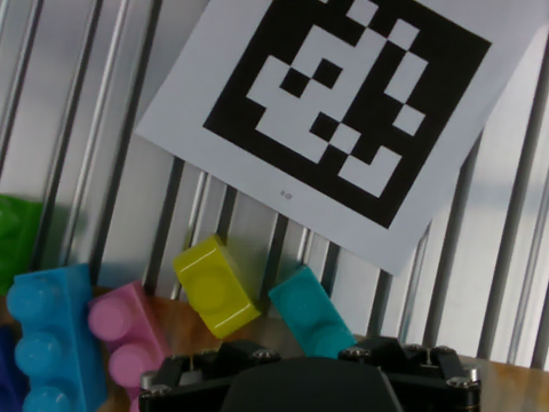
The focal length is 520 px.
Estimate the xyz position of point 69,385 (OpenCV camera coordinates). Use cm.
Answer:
(-12.4, 10.8, 32.2)

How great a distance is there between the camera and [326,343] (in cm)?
30.5

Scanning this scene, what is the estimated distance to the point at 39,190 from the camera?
0.370m

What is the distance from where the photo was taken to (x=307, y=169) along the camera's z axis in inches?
14.28

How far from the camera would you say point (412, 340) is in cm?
36.0

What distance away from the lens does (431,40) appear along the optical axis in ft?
1.189

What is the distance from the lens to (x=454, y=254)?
14.23 inches

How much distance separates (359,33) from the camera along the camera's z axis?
36.4 cm

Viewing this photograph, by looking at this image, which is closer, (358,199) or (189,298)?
(189,298)

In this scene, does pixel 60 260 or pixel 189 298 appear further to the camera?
pixel 60 260

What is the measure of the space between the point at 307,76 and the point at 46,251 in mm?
217

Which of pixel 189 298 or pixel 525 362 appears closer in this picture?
pixel 189 298

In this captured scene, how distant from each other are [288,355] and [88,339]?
13.3 centimetres

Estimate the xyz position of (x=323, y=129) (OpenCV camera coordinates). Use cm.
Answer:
(3.4, -5.4, 36.3)

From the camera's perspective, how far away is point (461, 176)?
0.364 metres

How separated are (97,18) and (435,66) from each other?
23.9 cm

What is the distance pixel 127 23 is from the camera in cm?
37.1

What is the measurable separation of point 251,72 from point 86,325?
7.94 inches

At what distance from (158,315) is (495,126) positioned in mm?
273

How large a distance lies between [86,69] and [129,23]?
0.044m

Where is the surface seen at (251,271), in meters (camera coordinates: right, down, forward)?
(-0.016, 0.046, 0.364)
